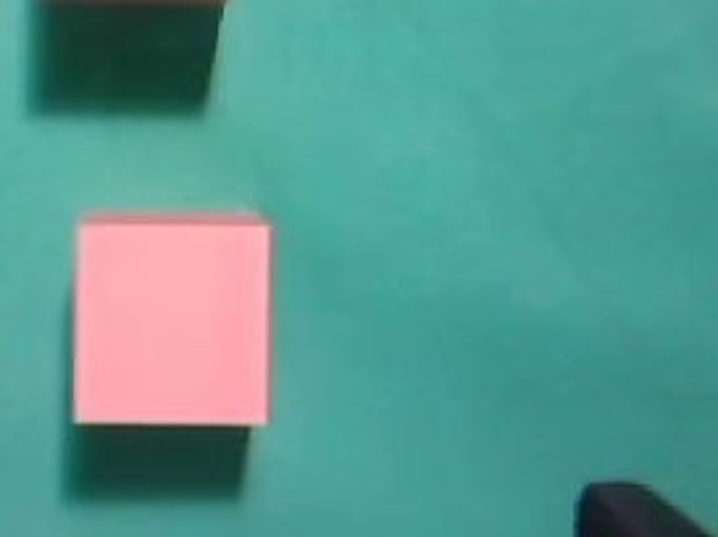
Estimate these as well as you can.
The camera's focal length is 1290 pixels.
I'm wondering how far the spot at pixel (582, 475) is from the spot at pixel (314, 38).
(A) 3.5 inches
(B) 2.1 inches
Answer: A
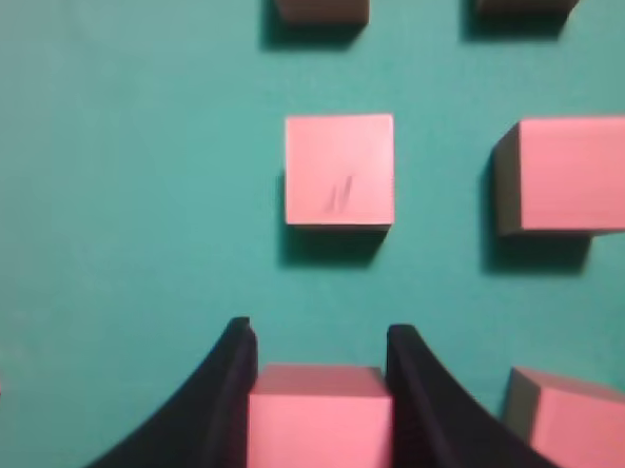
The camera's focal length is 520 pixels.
I'm wondering how far the spot at pixel (201, 312) is from the held cube @ (318, 422).
(A) 6.0 inches
(B) 3.5 inches
Answer: B
